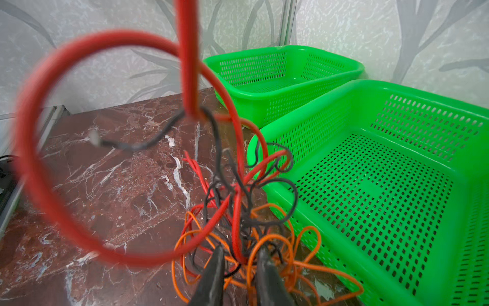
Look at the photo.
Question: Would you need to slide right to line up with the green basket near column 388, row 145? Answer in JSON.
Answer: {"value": true}

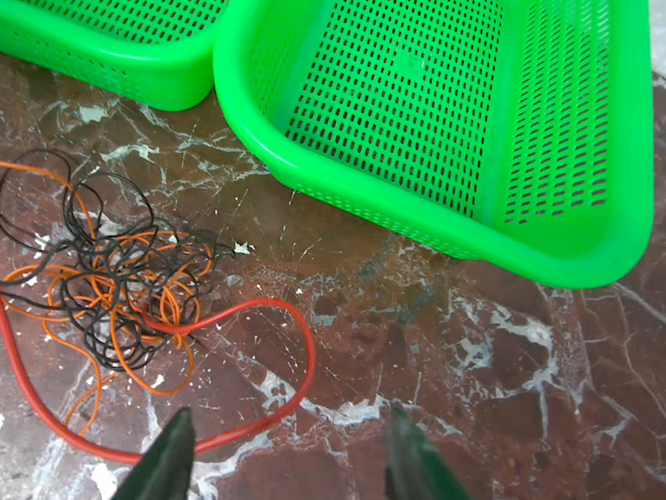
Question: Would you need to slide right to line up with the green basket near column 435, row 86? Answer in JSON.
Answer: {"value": true}

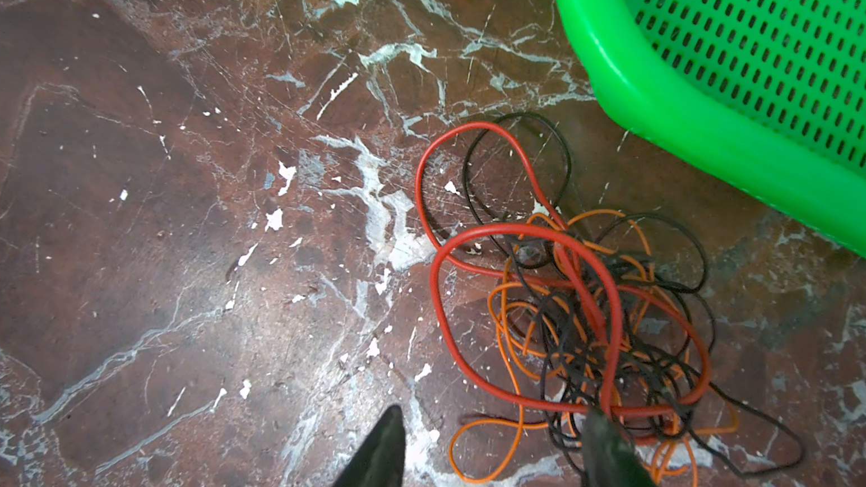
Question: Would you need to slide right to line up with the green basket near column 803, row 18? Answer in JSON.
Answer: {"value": true}

